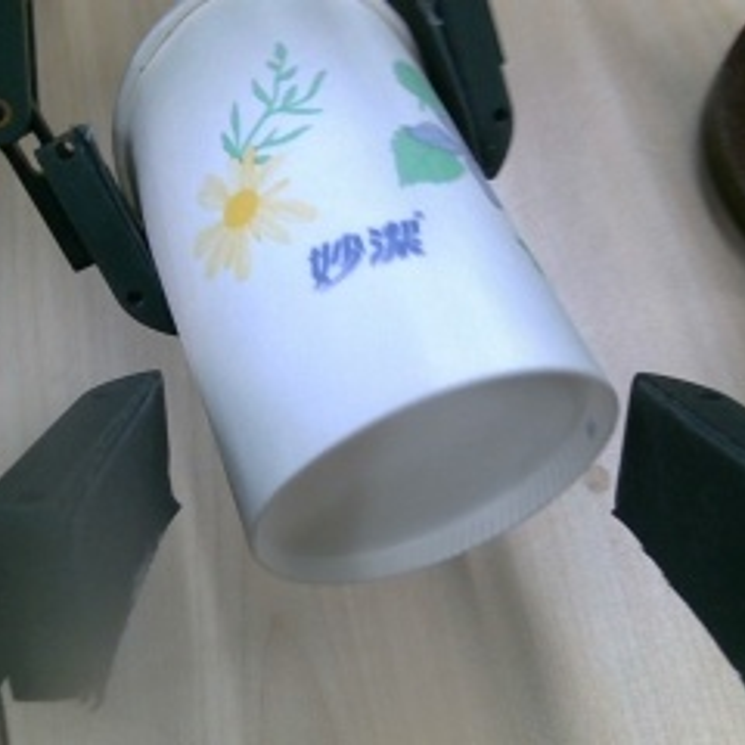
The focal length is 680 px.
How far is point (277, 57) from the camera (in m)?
0.100
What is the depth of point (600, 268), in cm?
17.4
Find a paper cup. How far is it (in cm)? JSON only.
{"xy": [411, 401], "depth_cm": 7.3}
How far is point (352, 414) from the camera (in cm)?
7.4
